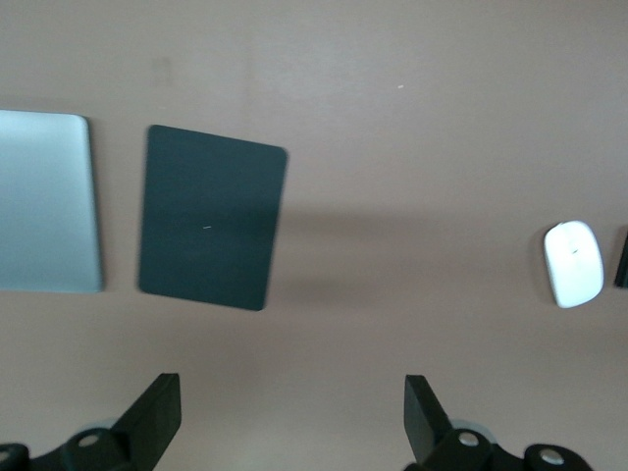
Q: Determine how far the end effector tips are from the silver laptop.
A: About 41.6 centimeters straight-line.
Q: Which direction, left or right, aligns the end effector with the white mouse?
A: It's right for the white mouse.
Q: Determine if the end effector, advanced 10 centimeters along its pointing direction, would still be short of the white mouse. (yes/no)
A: yes
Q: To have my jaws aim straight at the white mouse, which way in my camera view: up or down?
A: Needs to go up.
